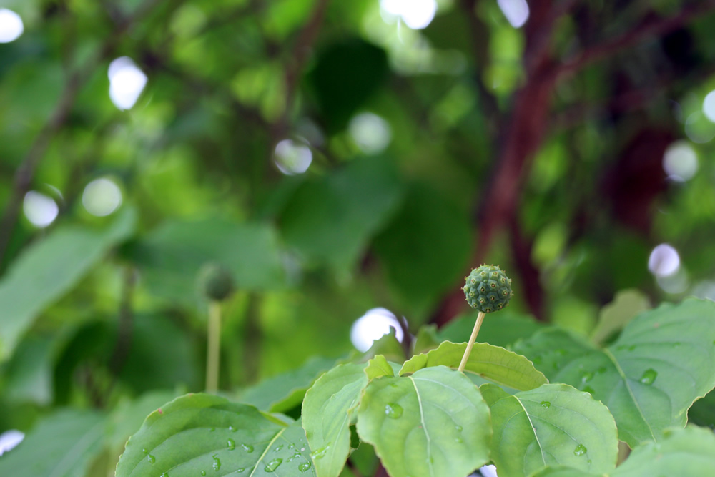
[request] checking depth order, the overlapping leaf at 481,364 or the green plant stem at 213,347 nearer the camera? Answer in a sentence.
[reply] The overlapping leaf at 481,364 and the green plant stem at 213,347 differ in depth, and the closer of them is the overlapping leaf.
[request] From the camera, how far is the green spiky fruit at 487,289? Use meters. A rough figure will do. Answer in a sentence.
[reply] The green spiky fruit at 487,289 is at a depth of 0.25 m.
